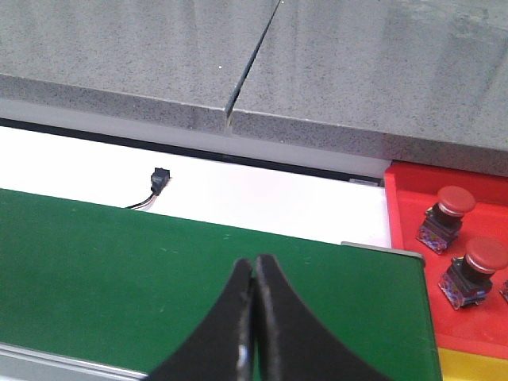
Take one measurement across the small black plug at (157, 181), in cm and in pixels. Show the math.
Real size ≈ 3.4 cm
Endpoints: (153, 191), (164, 169)
Apparent size = √((164 − 153)² + (191 − 169)²) = 25 px
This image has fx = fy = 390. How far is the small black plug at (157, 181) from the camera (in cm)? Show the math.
Depth = focal length × real size ÷ apparent size = 390 × 3.4 ÷ 25 = 53.0 cm
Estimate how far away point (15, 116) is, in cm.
58.9
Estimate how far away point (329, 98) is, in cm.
52.4
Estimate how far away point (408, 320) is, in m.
0.32
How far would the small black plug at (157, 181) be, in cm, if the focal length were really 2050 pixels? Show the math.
Depth = focal length × real size ÷ apparent size = 2050 × 3.4 ÷ 25 = 278.8 cm
